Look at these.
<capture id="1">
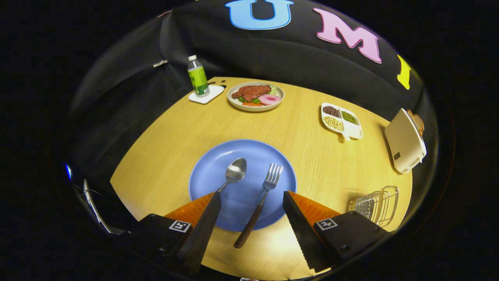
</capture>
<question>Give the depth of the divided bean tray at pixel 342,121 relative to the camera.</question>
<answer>33.2cm</answer>
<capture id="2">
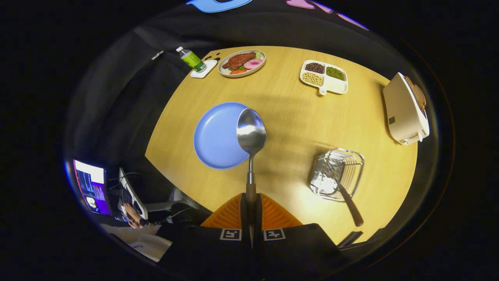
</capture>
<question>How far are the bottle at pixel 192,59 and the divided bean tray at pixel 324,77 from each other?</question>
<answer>53.2cm</answer>
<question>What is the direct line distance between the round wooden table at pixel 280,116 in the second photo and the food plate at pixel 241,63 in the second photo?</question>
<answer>30.9cm</answer>
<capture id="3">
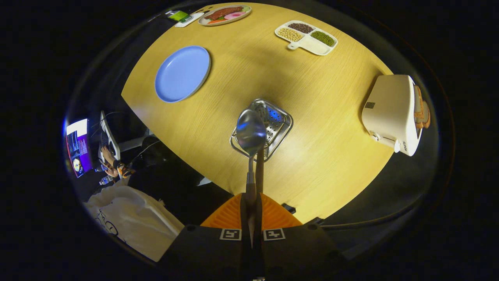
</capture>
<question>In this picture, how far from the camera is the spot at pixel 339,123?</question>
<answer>25.5cm</answer>
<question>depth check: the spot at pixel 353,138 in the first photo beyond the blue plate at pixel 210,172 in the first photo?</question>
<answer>Yep</answer>
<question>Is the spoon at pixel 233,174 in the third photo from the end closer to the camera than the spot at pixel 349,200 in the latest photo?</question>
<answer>Yep</answer>
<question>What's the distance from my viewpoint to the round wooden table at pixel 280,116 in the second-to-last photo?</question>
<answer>32.7cm</answer>
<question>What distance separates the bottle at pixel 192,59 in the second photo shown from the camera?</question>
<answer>38.5cm</answer>
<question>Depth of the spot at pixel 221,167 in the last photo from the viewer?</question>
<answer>33.0cm</answer>
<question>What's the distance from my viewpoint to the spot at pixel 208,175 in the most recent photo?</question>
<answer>34.2cm</answer>
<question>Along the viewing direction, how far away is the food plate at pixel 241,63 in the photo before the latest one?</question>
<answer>39.6cm</answer>
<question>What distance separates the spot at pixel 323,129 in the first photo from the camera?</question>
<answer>33.2cm</answer>
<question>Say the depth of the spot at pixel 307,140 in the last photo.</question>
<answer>27.8cm</answer>
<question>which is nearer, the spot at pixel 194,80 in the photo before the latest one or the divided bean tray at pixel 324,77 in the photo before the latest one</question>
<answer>The divided bean tray at pixel 324,77 in the photo before the latest one</answer>
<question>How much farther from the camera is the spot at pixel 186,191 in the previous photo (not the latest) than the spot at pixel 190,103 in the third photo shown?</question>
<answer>5.5cm</answer>
